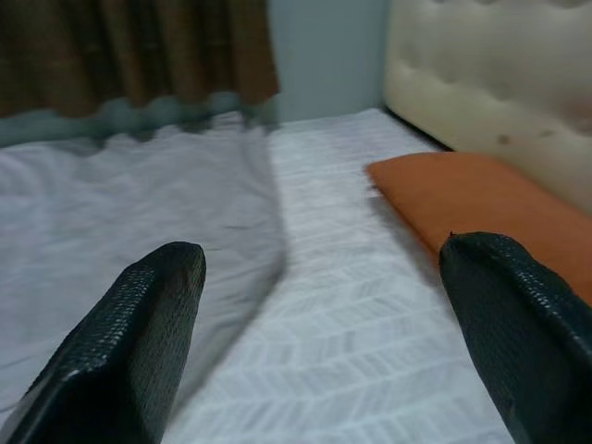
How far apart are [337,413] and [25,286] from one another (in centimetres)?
48.5

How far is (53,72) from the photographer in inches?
32.10

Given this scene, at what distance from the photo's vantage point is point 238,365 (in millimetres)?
428

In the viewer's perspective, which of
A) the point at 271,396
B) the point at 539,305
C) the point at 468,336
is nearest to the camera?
the point at 539,305

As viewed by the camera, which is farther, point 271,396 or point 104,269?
point 104,269

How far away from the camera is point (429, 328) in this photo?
45.2 cm

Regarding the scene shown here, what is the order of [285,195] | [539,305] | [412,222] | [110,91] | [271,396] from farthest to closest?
[110,91] > [285,195] > [412,222] > [271,396] > [539,305]

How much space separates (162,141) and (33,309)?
20.93 inches

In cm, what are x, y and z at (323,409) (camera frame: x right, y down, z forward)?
(2.4, 19.2, 38.1)

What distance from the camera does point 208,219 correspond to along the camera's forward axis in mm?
662

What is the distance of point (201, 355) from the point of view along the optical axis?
16.49 inches

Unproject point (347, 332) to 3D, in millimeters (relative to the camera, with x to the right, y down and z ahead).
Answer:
(58, 134, 454)

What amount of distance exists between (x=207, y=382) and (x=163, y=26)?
77.0cm

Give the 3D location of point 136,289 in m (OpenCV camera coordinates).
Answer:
(-0.031, 0.013, 0.070)

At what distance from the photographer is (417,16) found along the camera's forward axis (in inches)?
33.02

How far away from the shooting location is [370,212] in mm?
670

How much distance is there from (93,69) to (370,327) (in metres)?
0.839

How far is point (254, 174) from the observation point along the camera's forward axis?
2.595ft

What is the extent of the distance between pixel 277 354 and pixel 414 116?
2.311 feet

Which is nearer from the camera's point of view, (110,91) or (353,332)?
(353,332)

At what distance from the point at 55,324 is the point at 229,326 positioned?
0.766 ft

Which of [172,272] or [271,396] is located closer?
[172,272]

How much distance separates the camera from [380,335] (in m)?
0.449
